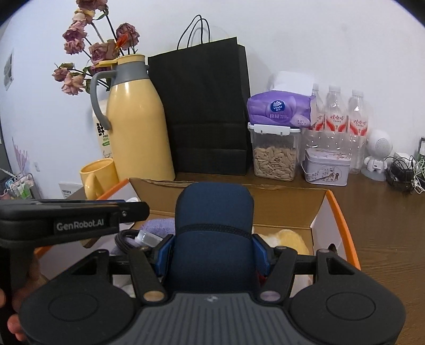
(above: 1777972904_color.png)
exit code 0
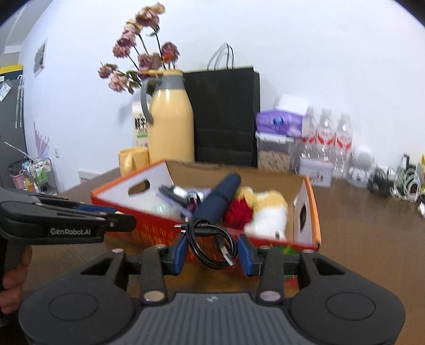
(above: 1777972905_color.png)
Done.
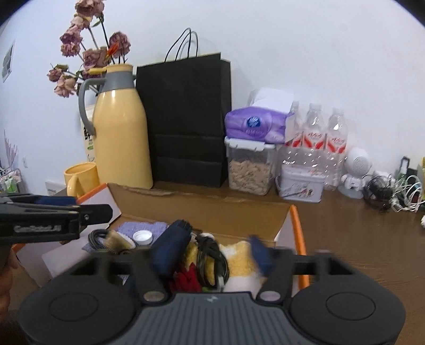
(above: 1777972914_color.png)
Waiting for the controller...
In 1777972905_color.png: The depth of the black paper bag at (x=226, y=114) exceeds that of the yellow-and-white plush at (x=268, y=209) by 29.5 centimetres.
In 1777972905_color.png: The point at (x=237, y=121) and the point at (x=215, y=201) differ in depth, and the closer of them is the point at (x=215, y=201).
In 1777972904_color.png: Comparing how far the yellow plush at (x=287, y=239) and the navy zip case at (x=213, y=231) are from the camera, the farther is the yellow plush.
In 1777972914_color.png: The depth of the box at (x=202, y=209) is 30.0 centimetres.
